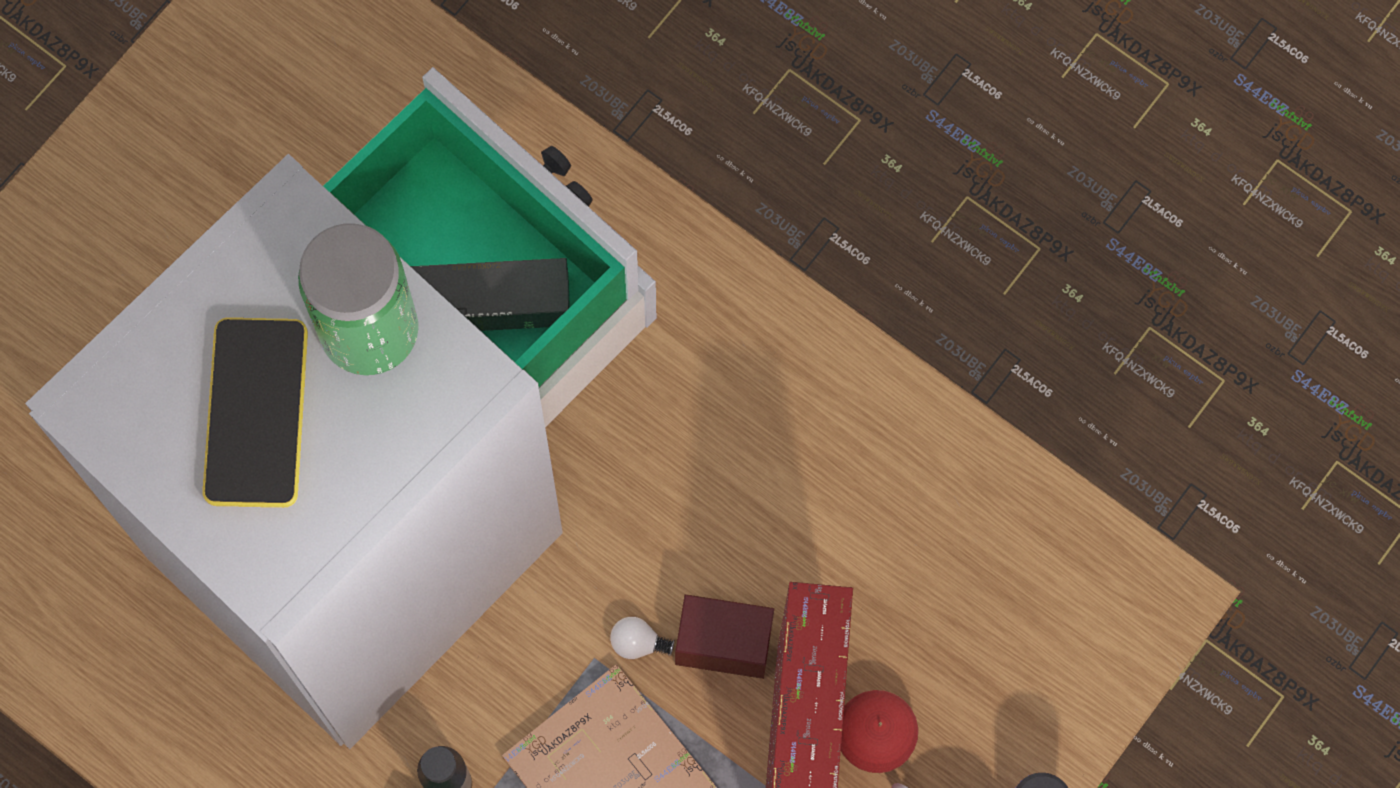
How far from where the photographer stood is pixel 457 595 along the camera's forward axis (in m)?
2.482

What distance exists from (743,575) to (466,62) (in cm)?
58.4

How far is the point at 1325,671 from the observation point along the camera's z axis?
3352mm

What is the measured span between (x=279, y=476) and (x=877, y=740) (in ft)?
2.192

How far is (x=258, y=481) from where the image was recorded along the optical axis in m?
2.134

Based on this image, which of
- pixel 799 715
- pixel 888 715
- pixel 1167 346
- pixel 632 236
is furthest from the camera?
pixel 1167 346

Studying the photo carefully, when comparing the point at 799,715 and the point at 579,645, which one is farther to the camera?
the point at 579,645

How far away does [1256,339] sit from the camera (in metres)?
3.466

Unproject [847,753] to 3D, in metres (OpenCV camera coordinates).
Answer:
(0.133, 0.325, 2.548)

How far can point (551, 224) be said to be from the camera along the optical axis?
89.42 inches

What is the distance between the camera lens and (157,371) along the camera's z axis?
2166 millimetres

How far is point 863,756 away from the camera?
2.536m

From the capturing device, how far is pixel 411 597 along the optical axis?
7.702ft

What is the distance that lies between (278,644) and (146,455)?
0.180m

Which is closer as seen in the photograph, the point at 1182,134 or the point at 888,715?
the point at 888,715

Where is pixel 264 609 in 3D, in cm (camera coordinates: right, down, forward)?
(-32.7, 16.2, 211.5)

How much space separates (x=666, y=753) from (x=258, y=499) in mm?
591
